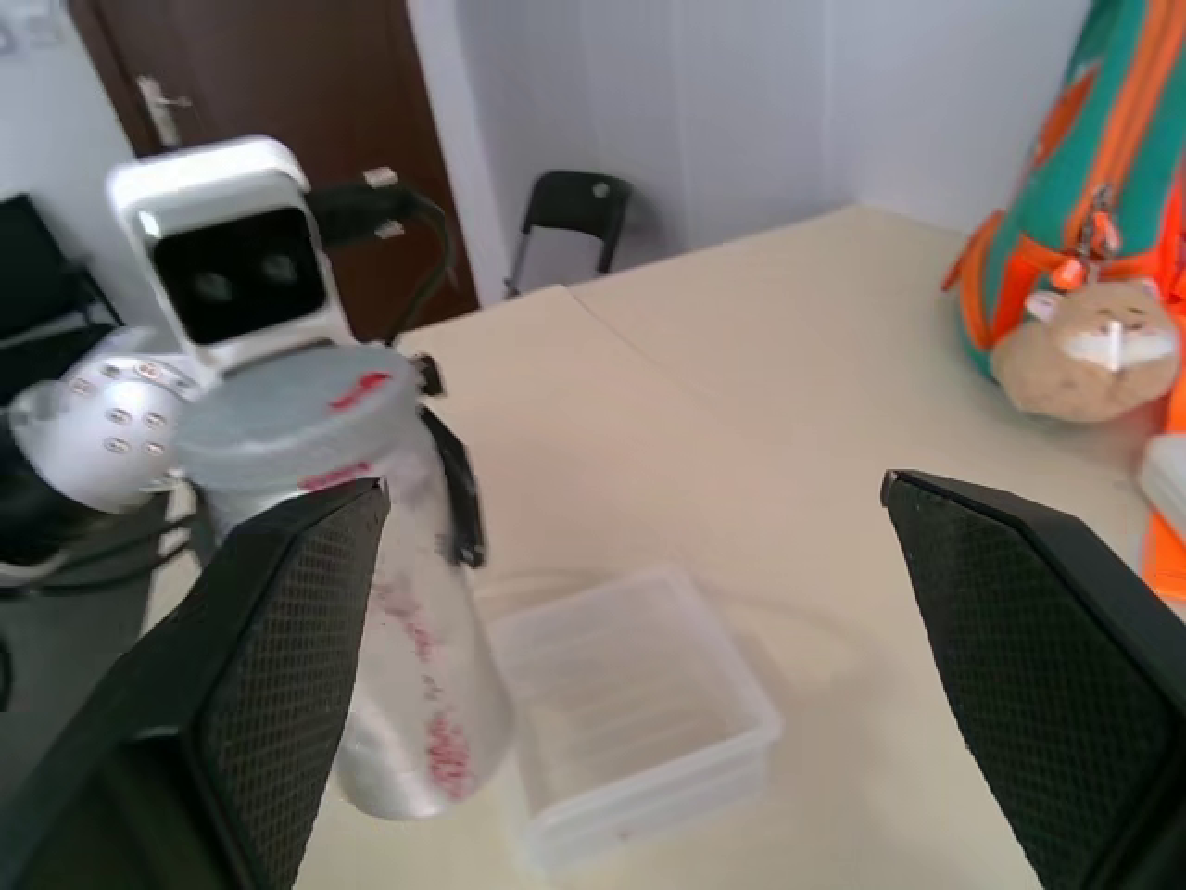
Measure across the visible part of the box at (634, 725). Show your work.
Actual span ≈ 10.6 cm
Edge pixels: (589, 587), (668, 827)
Apparent span = √((668 - 589)² + (827 - 587)²) = 253 px
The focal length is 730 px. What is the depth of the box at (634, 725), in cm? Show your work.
Distance = focal length × actual span / apparent span = 730 × 10.6 / 253 = 30.6 cm
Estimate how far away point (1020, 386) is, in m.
0.41
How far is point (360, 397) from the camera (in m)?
0.17
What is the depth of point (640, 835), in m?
0.27
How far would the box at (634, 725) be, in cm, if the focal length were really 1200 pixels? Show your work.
Distance = focal length × actual span / apparent span = 1200 × 10.6 / 253 = 50.3 cm
